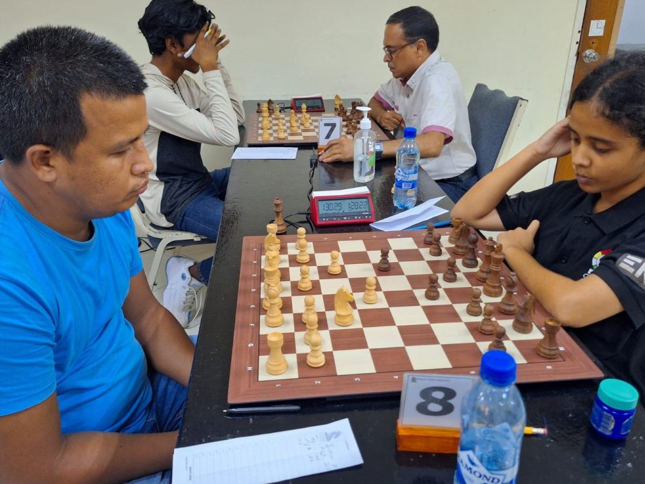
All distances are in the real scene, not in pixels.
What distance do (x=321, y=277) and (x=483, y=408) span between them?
0.63m

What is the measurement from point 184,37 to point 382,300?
1644 millimetres

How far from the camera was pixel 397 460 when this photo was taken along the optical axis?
0.82m

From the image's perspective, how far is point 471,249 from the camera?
4.45 ft

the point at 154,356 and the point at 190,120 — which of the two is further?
the point at 190,120

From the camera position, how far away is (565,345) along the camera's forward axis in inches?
40.9

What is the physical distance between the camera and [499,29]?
11.9 feet

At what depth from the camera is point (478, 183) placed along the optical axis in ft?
5.29

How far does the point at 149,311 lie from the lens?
139 centimetres

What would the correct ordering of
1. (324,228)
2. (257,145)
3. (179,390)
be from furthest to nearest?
(257,145), (324,228), (179,390)

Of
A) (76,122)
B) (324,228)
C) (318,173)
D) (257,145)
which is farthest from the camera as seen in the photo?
(257,145)

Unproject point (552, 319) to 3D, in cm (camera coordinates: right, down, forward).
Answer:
(46, 15, 104)

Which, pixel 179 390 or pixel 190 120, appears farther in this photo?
pixel 190 120

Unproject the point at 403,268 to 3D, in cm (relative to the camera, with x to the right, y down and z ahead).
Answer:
(21, 7, 134)

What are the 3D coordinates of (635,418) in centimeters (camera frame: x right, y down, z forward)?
(53, 30, 90)

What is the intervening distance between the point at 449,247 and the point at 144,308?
32.8 inches

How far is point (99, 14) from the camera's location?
11.1ft

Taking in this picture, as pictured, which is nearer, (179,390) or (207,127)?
(179,390)

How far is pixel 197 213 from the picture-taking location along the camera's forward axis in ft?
7.72

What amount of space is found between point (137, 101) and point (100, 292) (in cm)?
41

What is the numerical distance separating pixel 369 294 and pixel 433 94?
1.52 metres

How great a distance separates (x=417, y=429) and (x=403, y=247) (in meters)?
0.69

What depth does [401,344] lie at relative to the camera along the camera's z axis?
1.04 metres
